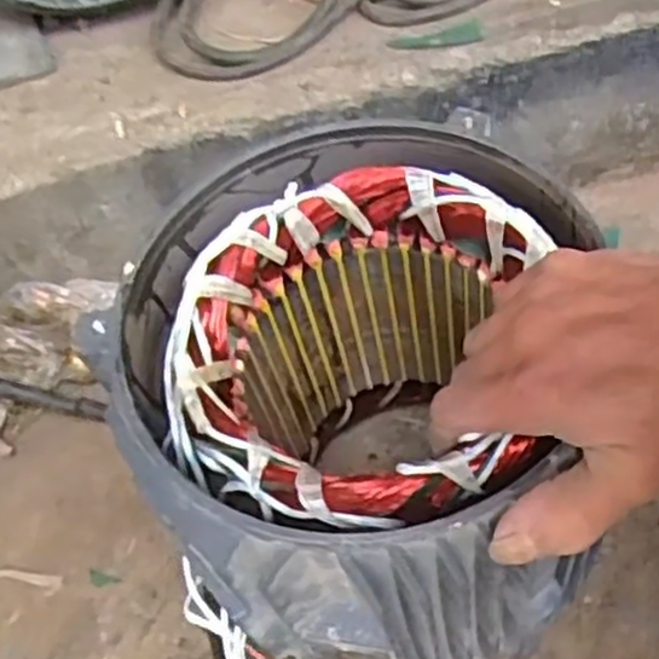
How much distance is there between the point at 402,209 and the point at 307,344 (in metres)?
0.111

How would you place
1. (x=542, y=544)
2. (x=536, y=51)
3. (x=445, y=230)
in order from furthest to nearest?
(x=536, y=51)
(x=445, y=230)
(x=542, y=544)

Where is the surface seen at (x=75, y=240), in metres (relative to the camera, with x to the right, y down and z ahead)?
(-0.184, -0.069, 0.674)

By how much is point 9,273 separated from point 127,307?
33.0cm

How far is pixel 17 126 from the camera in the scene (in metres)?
0.645

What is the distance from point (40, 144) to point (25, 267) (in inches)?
4.05

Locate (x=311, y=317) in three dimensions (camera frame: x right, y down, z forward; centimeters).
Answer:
(-0.7, -0.8, 48.5)

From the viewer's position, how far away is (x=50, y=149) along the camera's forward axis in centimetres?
63.0

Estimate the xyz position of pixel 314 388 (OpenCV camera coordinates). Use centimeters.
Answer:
(-0.5, 3.7, 54.1)

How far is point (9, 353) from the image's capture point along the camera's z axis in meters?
0.690

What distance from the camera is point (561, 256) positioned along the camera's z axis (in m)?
0.345

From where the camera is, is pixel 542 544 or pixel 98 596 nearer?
pixel 542 544

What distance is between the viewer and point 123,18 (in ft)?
2.279

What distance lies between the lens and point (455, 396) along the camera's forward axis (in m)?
0.337

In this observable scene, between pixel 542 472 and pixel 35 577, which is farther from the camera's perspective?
pixel 35 577

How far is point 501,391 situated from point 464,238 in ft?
0.431

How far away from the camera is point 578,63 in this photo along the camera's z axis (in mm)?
615

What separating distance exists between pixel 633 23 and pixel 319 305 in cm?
34.8

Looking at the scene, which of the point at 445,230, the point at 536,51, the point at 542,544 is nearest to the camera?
the point at 542,544

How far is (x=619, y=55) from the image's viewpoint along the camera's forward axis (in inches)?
24.32

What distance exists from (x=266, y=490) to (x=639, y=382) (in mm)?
156

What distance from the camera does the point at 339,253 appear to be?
0.456m

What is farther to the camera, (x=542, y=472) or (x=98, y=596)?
(x=98, y=596)
